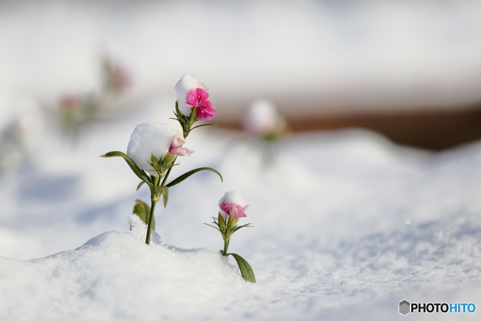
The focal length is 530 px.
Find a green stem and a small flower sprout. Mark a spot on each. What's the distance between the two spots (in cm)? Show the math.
Green stem: pixel (152, 207), depth ≈ 41.6 cm
Small flower sprout: pixel (159, 157), depth ≈ 40.0 cm
Difference in the image plane ≈ 4.0 cm
Depth difference = 41.6 - 40.0 = 1.6 cm
Total distance = sqrt(difference in the image plane^2 + depth difference^2) = sqrt(4.0^2 + 1.6^2) = 4.3 cm
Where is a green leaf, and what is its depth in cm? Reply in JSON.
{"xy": [191, 173], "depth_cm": 41.3}
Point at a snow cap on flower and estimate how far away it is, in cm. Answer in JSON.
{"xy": [154, 144], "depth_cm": 40.0}
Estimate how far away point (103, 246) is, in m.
0.411
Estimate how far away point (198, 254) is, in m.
0.439
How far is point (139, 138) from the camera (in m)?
0.408
